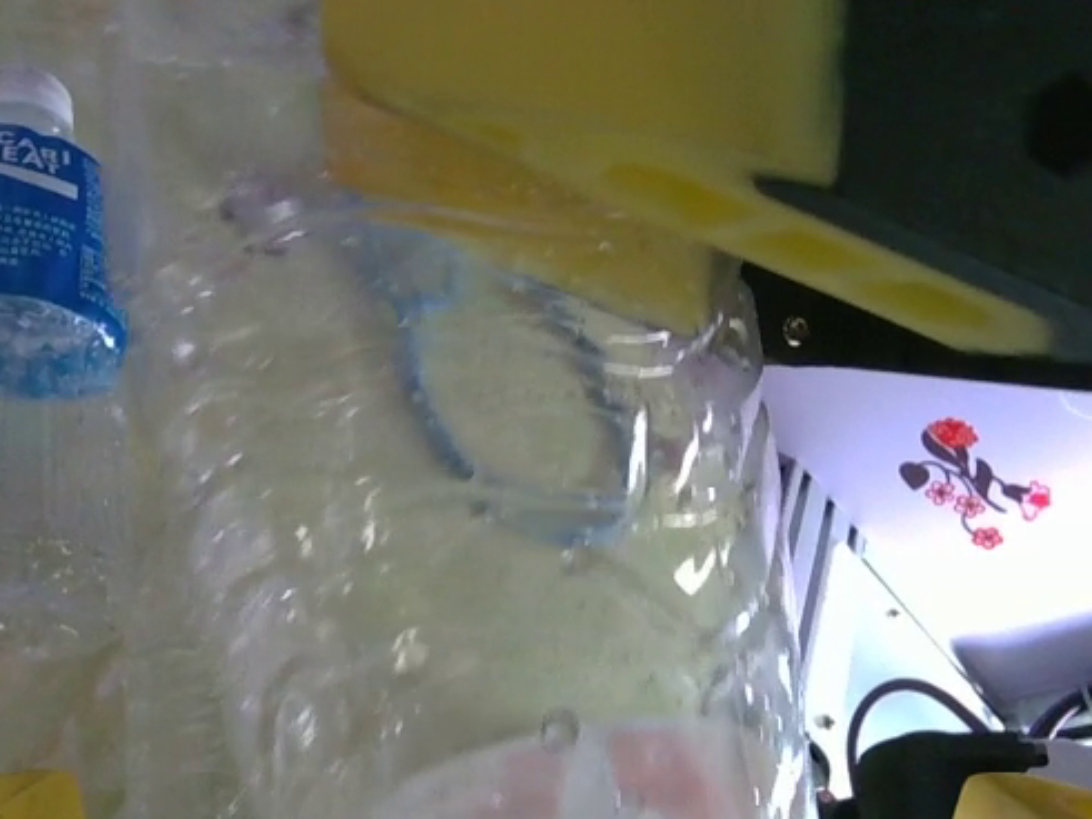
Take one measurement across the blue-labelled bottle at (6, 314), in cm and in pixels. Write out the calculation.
True size ~ 20.8 cm
Opposite edges: (3, 662), (9, 68)
Size in the image = sqrt((9 - 3)**2 + (662 - 68)**2) = 594 px
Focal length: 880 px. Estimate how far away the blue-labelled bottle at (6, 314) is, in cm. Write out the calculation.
Distance from the camera = focal length * true size / size in the image = 880 * 20.8 / 594 = 30.8 cm
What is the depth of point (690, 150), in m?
0.054
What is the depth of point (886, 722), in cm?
60.3
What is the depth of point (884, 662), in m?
0.642
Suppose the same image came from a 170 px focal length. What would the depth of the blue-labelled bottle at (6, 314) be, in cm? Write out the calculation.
Distance from the camera = focal length * true size / size in the image = 170 * 20.8 / 594 = 6.0 cm
